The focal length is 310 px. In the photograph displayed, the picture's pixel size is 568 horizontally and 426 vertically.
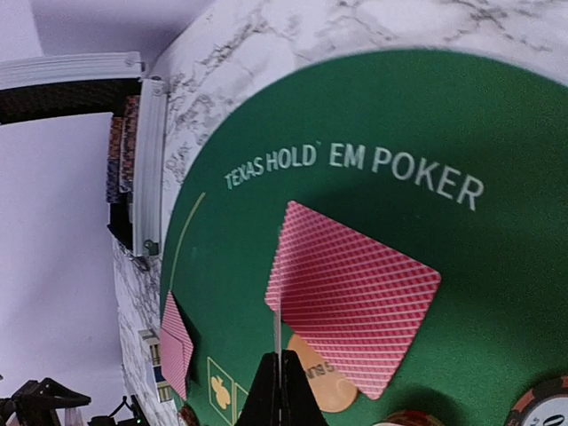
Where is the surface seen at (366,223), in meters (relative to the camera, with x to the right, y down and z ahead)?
(0.037, 0.005, 0.124)

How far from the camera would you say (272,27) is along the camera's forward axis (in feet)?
0.582

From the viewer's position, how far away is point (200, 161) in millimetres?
249

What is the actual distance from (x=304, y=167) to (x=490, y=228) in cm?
9.3

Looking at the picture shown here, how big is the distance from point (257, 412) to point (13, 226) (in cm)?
74.9

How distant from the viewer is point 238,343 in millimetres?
204

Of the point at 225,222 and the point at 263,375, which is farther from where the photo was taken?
the point at 225,222

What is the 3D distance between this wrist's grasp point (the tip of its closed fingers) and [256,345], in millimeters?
101

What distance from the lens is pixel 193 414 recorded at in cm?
28.6

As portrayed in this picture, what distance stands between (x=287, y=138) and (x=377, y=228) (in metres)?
0.072

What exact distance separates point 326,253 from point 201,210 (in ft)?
0.453

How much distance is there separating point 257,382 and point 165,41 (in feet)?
1.397

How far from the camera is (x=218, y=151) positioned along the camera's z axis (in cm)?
22.3

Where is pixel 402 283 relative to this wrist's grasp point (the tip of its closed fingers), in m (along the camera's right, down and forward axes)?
(0.047, -0.024, 0.015)

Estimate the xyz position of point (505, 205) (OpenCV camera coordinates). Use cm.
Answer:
(7.4, -0.2, 8.0)

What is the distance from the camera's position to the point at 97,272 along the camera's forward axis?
65.6cm

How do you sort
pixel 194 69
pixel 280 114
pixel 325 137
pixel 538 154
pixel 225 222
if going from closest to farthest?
pixel 538 154 < pixel 325 137 < pixel 280 114 < pixel 225 222 < pixel 194 69

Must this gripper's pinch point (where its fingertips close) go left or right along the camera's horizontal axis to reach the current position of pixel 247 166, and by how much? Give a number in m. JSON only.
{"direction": "left", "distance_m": 0.020}

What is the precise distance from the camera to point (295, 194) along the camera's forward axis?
158 millimetres

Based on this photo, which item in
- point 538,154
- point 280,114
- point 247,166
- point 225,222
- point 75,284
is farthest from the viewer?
point 75,284

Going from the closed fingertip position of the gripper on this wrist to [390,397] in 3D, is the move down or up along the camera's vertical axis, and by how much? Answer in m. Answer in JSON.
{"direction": "down", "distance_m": 0.029}

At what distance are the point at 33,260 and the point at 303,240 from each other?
0.714 meters

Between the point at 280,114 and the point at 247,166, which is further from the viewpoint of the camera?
the point at 247,166

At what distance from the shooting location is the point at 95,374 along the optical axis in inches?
26.13

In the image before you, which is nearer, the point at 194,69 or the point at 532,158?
the point at 532,158

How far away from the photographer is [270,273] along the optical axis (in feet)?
0.574

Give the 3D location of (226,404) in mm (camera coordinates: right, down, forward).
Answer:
(-43, 165, 223)
